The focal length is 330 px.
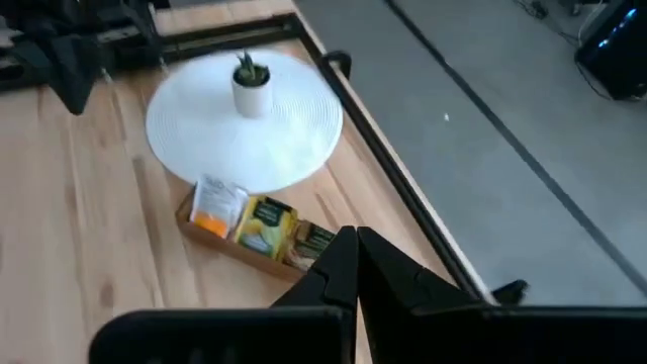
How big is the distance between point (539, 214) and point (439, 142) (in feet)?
2.020

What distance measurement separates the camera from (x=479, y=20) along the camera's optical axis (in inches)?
97.84

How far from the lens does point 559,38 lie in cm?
248.8

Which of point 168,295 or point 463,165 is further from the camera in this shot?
point 463,165

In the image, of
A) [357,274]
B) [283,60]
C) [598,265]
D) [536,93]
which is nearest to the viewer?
[357,274]

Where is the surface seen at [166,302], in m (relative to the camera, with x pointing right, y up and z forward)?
(-0.225, -0.167, 0.449)

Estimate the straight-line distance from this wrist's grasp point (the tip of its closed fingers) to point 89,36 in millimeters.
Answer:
415

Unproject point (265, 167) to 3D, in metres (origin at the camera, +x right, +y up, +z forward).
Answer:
(-0.114, 0.026, 0.583)

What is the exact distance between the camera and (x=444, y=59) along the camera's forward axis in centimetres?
218.6

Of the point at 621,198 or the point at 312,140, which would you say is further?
the point at 621,198

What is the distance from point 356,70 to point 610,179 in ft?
5.178

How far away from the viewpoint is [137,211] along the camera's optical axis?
512 millimetres

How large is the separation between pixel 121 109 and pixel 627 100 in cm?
292.1

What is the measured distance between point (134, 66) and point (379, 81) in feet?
5.072

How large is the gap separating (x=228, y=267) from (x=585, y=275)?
66.84 inches

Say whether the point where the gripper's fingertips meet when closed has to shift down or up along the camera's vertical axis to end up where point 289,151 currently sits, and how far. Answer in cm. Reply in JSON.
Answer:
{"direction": "up", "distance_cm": 7.5}

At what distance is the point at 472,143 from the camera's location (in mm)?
1826

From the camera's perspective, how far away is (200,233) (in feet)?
1.545

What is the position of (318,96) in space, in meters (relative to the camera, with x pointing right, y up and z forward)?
(-0.022, 0.178, 0.685)

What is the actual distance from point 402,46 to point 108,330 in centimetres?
241.3

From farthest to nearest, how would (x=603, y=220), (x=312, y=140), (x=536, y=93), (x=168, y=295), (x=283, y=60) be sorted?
(x=536, y=93) > (x=603, y=220) > (x=283, y=60) > (x=312, y=140) > (x=168, y=295)

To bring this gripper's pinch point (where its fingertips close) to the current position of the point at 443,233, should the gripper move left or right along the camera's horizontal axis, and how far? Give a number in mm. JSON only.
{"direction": "right", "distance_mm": 178}

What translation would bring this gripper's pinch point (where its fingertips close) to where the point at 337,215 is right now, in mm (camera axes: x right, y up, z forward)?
(2, -39, 441)

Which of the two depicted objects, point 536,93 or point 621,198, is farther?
point 536,93

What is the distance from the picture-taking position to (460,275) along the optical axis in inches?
20.16

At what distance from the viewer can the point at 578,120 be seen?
2.039m

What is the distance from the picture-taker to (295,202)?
555 millimetres
